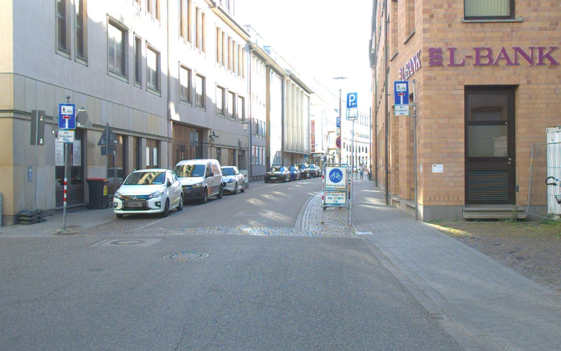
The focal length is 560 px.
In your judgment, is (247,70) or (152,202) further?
(247,70)

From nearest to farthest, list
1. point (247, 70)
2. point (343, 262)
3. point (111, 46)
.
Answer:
point (343, 262) < point (111, 46) < point (247, 70)

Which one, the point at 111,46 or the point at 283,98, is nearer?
the point at 111,46

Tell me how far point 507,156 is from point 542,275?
27.5ft

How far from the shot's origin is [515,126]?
616 inches

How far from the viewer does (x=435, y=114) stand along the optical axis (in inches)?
607

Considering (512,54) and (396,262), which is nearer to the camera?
(396,262)

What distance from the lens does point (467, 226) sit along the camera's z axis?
542 inches

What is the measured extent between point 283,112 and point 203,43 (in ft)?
98.3

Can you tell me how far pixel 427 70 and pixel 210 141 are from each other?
82.8 ft

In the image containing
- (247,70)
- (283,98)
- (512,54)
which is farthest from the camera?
(283,98)

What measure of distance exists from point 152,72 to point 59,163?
35.3 feet

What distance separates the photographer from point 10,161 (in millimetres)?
15449

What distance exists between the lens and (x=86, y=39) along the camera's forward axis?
66.5 feet

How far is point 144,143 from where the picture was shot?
26.6 m

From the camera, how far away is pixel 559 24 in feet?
49.9

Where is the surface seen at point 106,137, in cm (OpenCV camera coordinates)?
(-652, -137, 2118)

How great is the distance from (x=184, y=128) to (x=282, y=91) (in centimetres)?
3275

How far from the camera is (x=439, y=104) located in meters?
15.4

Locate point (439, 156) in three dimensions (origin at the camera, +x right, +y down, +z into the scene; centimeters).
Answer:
(436, -50, 1541)

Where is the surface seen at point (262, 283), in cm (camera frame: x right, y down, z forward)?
(-24, 137, 754)

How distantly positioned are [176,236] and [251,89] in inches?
1556

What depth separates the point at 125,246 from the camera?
1084 centimetres
